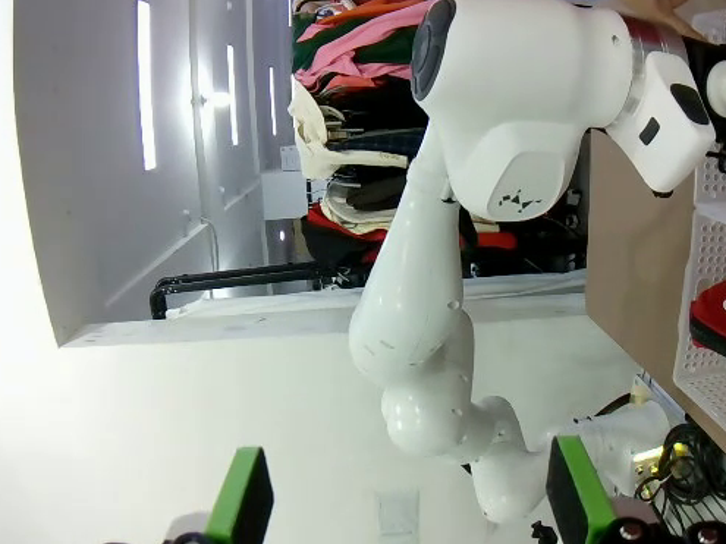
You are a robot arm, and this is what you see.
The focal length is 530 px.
depth of pixel (239, 308)	7.1 ft.
pixel (528, 267) camera distance	8.8 ft.
pixel (527, 352) depth (from camera)	6.5 ft.
more remote of pixel (172, 185) and pixel (603, 368)	Pixel (172, 185).
pixel (261, 421) depth from viewpoint	6.0 ft.
pixel (612, 346) camera distance	6.6 ft.
measured distance pixel (528, 267) to pixel (239, 308)	4.9 ft.
